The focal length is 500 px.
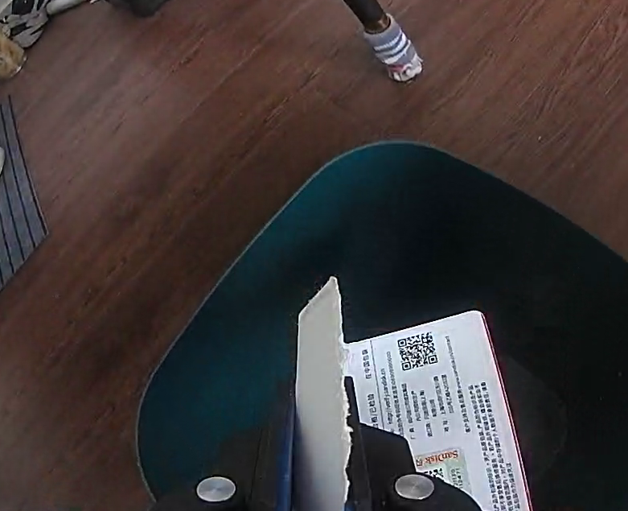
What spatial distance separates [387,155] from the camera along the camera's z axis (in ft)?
0.778

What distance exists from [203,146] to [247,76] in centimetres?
12.9

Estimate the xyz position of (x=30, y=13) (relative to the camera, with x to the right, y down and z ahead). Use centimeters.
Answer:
(-77.6, -66.9, 107.6)

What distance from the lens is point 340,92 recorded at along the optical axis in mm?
629

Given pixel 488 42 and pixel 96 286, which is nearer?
pixel 488 42

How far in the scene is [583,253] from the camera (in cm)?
19.6

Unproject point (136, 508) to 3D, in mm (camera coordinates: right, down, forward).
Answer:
(-215, 305, 515)

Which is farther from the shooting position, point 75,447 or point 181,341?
point 75,447

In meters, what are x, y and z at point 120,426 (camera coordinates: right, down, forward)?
(-0.245, 0.215, 0.564)

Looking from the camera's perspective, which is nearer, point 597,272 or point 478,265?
point 597,272

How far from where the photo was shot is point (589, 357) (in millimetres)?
283

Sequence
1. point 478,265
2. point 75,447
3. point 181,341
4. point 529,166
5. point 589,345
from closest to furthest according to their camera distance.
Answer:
1. point 181,341
2. point 589,345
3. point 478,265
4. point 529,166
5. point 75,447

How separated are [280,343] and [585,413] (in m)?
0.254

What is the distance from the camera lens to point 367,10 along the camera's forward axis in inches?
19.97

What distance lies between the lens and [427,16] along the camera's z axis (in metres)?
0.631

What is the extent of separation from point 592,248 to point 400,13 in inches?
22.85

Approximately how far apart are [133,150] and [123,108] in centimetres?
11.7

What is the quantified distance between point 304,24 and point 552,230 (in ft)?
2.044

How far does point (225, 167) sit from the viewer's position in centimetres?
65.0

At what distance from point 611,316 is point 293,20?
667 millimetres

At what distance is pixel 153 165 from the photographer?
0.705 meters

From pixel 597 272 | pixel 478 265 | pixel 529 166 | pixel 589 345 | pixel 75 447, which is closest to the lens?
pixel 597 272

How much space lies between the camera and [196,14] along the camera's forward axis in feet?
2.712
